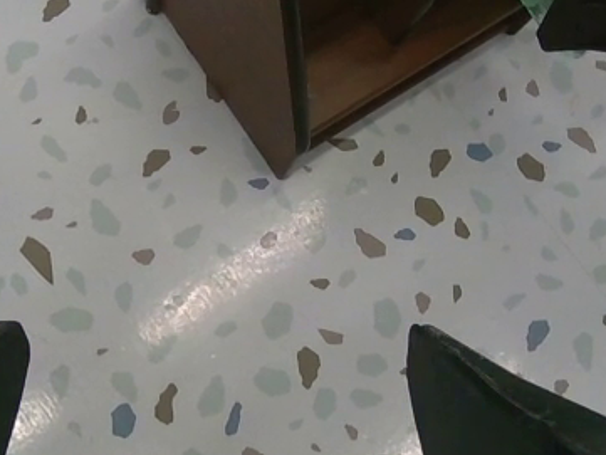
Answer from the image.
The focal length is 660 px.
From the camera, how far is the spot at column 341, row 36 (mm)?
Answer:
337 millimeters.
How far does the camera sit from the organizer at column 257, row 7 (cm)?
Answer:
26.5 centimeters.
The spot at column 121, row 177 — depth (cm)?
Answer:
34.1 centimeters.
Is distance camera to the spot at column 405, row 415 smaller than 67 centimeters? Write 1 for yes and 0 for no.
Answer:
1
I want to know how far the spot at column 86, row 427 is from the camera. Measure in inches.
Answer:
12.0 inches.
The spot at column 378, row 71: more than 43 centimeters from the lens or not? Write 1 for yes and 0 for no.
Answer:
0
